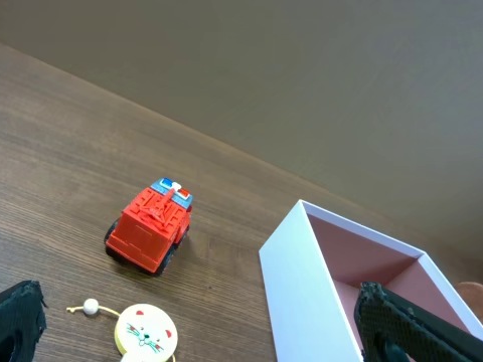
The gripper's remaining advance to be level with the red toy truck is 15.3 cm.
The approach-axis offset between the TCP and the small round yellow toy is 11.0 cm.
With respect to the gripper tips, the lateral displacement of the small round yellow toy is 4.3 cm left.
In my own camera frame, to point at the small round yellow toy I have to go down.
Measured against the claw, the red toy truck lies left.
